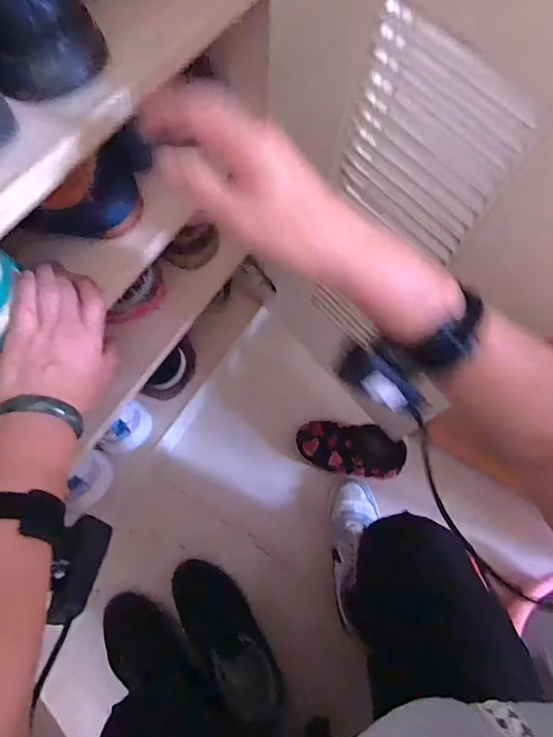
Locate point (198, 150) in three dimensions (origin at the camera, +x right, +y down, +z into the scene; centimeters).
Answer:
(-4.4, -12.2, 25.1)

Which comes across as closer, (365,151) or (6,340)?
(6,340)

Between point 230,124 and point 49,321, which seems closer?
point 230,124

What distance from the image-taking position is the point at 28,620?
9.98 inches

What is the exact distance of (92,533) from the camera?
34.2 centimetres

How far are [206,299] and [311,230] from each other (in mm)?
395

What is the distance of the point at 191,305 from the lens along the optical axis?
0.63 metres

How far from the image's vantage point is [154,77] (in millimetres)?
325

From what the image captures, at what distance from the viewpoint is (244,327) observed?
886 mm

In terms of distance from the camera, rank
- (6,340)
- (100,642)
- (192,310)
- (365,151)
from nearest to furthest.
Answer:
(6,340) < (365,151) < (192,310) < (100,642)

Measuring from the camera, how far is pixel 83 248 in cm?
43.0

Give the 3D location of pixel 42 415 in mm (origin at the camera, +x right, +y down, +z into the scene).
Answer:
(-188, 38, 362)

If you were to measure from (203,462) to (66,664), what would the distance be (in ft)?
1.23

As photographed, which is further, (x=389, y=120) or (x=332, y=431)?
(x=332, y=431)

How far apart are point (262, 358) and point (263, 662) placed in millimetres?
504

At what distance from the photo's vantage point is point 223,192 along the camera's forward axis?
0.842ft

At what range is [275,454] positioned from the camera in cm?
87.2

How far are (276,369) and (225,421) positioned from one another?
0.472 ft

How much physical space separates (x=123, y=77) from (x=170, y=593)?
2.478ft

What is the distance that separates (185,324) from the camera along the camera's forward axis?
637mm

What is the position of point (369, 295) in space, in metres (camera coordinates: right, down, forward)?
(0.056, -0.044, 0.271)

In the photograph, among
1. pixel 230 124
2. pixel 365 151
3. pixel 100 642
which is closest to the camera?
pixel 230 124

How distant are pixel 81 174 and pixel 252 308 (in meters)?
0.53
